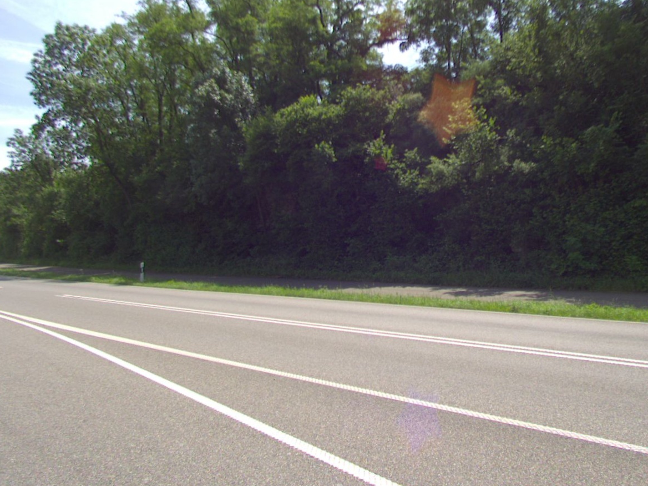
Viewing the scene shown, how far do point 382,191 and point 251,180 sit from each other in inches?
285

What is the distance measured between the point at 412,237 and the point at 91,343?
16.7m

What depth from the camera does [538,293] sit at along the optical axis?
18834mm

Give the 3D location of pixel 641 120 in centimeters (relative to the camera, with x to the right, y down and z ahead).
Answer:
(1108, -415, 1846)

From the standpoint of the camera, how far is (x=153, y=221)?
41.6 metres

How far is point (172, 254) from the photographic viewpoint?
132 ft

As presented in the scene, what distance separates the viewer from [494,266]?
21199 mm

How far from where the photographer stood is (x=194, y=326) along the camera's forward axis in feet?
40.4

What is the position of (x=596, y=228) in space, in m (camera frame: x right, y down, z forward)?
(9.38, -0.47, 18.34)

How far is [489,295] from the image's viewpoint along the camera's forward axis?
1977 centimetres

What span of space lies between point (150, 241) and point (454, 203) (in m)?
26.5

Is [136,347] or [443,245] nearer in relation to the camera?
[136,347]

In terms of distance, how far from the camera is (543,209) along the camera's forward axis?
780 inches

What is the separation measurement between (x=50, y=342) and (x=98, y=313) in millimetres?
5743

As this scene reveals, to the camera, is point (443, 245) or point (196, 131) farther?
point (196, 131)

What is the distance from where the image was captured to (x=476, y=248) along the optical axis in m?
22.2

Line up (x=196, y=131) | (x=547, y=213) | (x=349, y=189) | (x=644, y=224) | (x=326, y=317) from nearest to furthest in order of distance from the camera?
(x=326, y=317) < (x=644, y=224) < (x=547, y=213) < (x=349, y=189) < (x=196, y=131)

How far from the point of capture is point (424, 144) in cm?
2676

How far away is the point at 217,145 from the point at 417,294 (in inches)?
613

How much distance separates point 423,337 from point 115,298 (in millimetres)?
15952

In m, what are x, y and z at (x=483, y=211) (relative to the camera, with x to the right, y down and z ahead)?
(6.40, -1.22, 21.71)

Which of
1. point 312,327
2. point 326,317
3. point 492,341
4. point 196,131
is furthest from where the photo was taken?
point 196,131

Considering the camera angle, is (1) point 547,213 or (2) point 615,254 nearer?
(2) point 615,254
